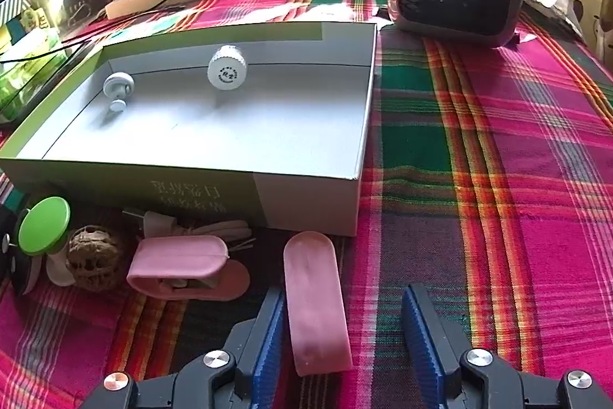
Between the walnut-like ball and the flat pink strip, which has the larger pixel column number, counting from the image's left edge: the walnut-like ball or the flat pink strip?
the flat pink strip
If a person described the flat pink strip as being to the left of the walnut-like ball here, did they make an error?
yes
